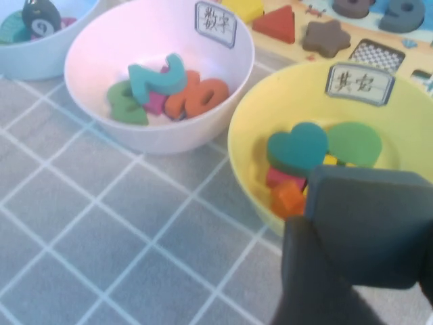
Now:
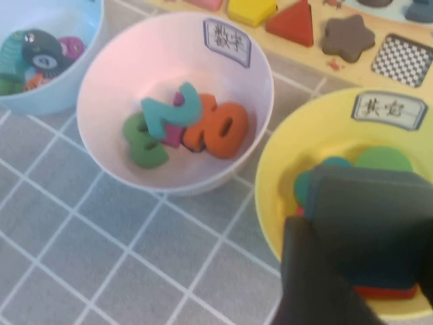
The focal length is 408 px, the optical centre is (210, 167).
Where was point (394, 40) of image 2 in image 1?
[368, 45]
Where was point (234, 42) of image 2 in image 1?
[221, 24]
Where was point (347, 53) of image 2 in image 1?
[325, 48]
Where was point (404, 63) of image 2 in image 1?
[377, 63]
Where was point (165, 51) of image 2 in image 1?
[158, 31]
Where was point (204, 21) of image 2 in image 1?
[196, 4]
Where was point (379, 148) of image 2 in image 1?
[349, 122]
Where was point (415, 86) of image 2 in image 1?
hidden
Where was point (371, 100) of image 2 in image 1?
[343, 73]
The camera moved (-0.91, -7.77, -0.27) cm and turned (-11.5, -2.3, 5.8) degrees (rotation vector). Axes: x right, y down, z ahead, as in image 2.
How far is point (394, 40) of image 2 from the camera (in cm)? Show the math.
In image 1: (368, 45)
Lens distortion: small
Without the rotation = (368, 45) rotated by (11.5, 2.3, -5.8) degrees = (384, -73)
Parallax in y = -73 - 40 = -113 px
Pixels from centre = -73 - 167 = -240 px
Depth = (focal length × move down - pixels from centre × move ahead) / parallax = (408 × (-7.77) - (-240) × (-0.27)) / (-113) = (-3170.16 - 64.8) / (-113) = -3234.96 / (-113) = 28.6 cm
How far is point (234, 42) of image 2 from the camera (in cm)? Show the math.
In image 1: (221, 24)
Lens distortion: small
Without the rotation = (221, 24) rotated by (11.5, 2.3, -5.8) degrees = (219, -78)
Parallax in y = -78 - 42 = -120 px
Pixels from centre = -78 - 167 = -245 px
Depth = (focal length × move down - pixels from centre × move ahead) / parallax = (408 × (-7.77) - (-245) × (-0.27)) / (-120) = (-3170.16 - 66.15) / (-120) = -3236.31 / (-120) = 27.0 cm
